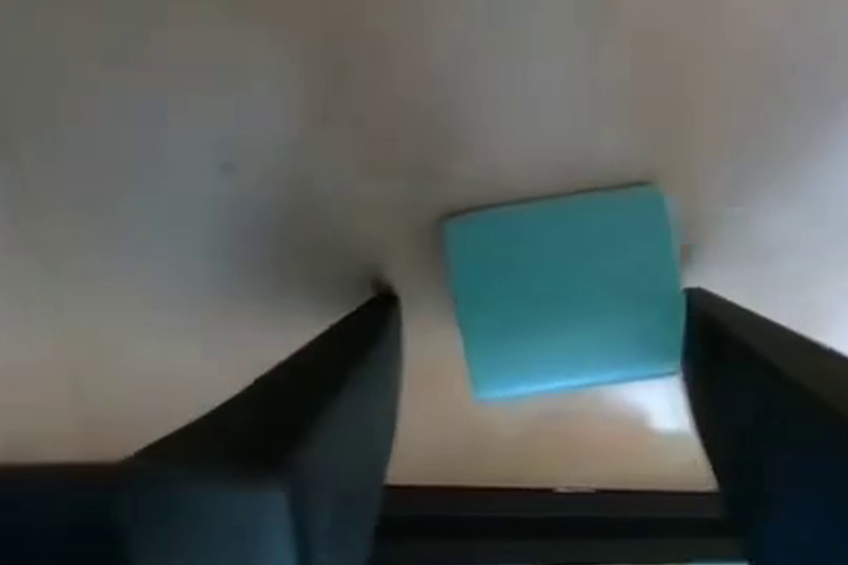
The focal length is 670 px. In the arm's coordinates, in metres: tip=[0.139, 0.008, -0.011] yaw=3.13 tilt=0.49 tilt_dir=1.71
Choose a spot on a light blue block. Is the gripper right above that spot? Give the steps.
Light blue block: pixel (559, 290)
Going straight down, the gripper lands at: (530, 307)
Gap right in the picture ~ 0.001 m
Gap up in the picture ~ 0.019 m
Picture right, in the arm's axes = (cos(yaw), sin(yaw)) = (cos(3.13), sin(3.13)) = (-1.000, 0.012)
Picture up, in the arm's axes = (-sin(yaw), cos(yaw)) = (-0.012, -1.000)
Move = gap right * picture right + gap up * picture up = 0.001 * (-1.000, 0.012) + 0.019 * (-0.012, -1.000) = (-0.001, -0.019) m
New position = tip + move = (0.139, 0.008) + (-0.001, -0.019) = (0.138, -0.011) m
Length of the move = sqrt((-0.001)**2 + (-0.019)**2) = 0.019 m
Lined up (within 0.02 m)? 0.019 < 0.02, so yes
